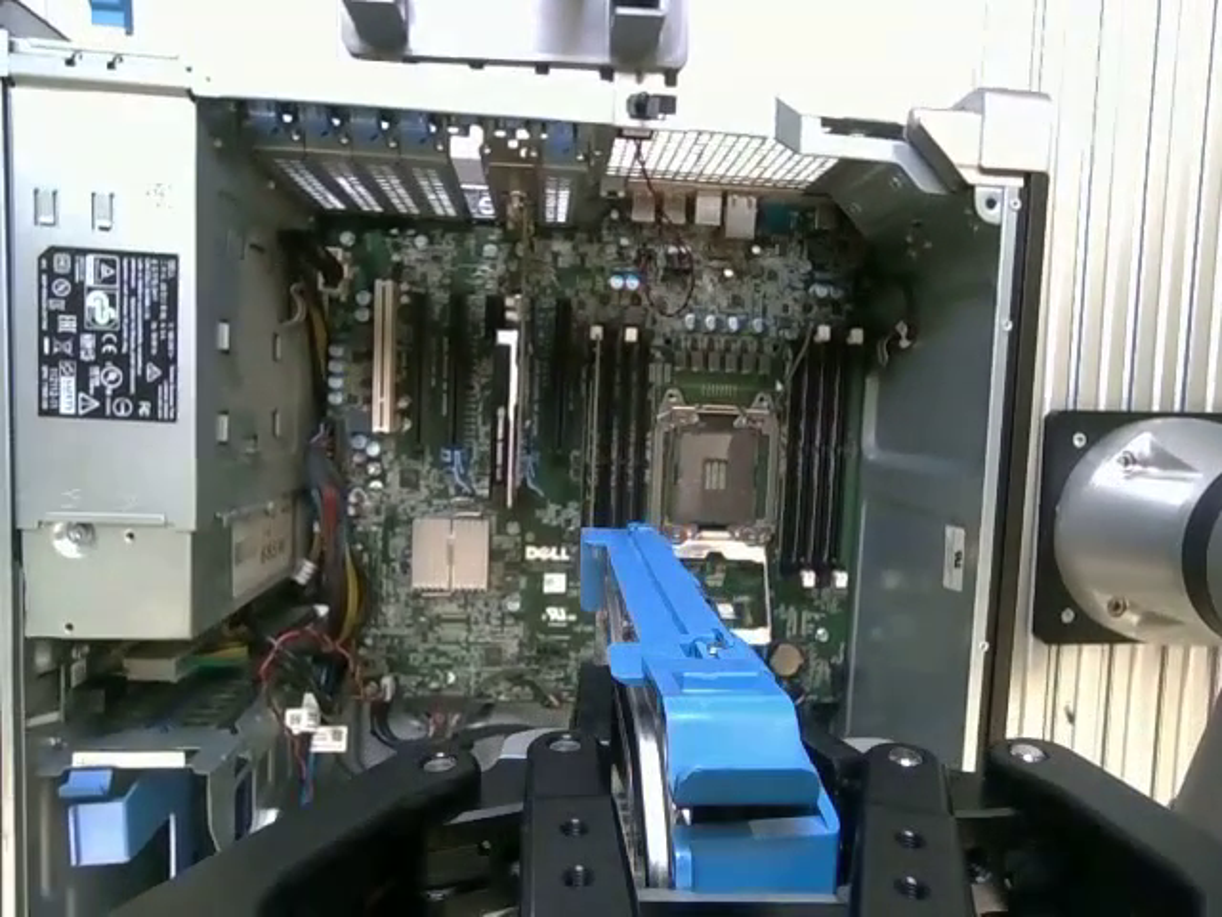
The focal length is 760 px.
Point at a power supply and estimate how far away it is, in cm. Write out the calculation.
Position in the image: (105, 363)
Edge pixels: (157, 94), (164, 639)
Size in pixels = √((164 − 157)² + (639 − 94)²) = 545 px
Real size ≈ 21.1 cm
Distance = focal length × real size / size in pixels = 760 × 21.1 / 545 = 29.4 cm
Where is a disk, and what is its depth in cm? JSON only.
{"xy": [711, 717], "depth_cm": 11.4}
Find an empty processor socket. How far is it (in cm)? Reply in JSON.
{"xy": [711, 465], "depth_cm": 46.5}
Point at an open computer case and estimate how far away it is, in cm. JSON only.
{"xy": [936, 480], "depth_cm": 39.1}
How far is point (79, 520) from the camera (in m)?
0.29
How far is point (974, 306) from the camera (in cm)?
34.6
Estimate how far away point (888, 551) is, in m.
0.44
